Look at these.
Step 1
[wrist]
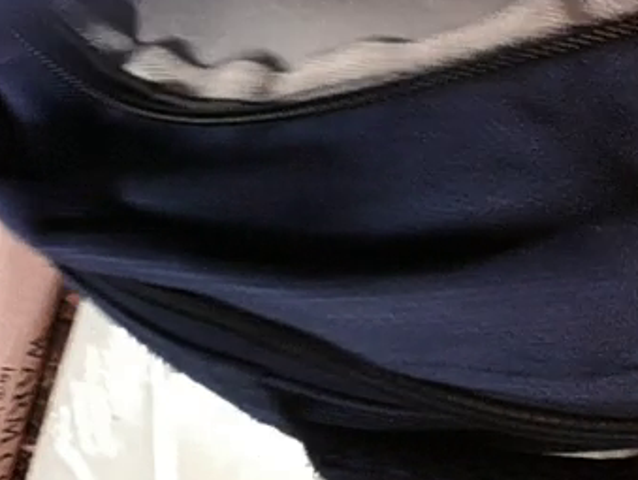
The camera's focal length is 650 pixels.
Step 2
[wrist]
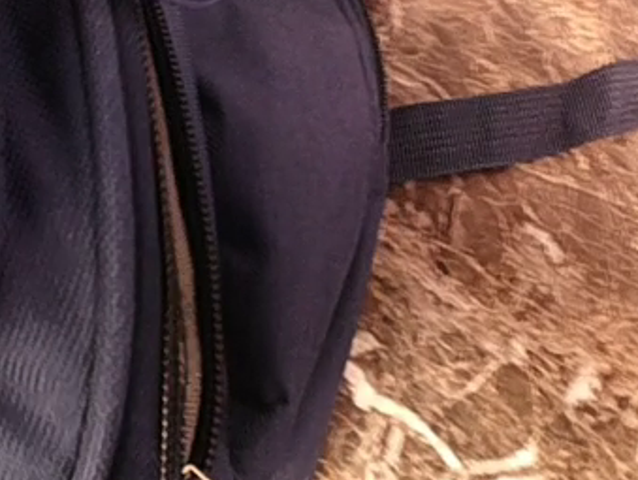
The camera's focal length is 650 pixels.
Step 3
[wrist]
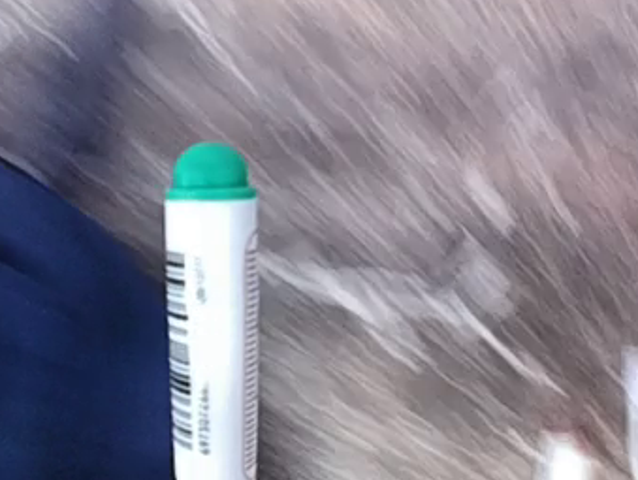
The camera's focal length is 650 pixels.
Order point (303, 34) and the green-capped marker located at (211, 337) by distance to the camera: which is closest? The green-capped marker located at (211, 337)
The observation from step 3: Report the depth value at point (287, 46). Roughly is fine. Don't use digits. Thirty-one centimetres
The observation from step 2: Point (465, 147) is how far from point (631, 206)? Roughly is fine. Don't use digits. Six centimetres
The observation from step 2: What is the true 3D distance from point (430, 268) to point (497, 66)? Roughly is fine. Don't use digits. Seven centimetres
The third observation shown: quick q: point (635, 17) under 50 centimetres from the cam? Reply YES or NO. YES
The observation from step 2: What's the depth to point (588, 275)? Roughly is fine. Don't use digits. Twenty centimetres
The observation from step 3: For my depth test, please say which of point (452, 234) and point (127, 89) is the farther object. Point (127, 89)
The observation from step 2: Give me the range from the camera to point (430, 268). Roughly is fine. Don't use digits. Twenty centimetres
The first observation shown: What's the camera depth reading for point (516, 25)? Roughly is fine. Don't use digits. Fourteen centimetres
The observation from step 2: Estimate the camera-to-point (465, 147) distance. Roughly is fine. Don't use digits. Twenty centimetres
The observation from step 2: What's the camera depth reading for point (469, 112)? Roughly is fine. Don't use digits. Twenty centimetres
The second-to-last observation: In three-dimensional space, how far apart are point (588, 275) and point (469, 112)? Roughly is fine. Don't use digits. Six centimetres
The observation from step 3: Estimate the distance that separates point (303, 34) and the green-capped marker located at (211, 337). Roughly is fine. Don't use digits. Twenty-six centimetres
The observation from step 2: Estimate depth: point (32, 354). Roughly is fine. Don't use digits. Seven centimetres
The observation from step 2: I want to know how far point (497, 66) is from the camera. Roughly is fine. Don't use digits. Twenty-one centimetres
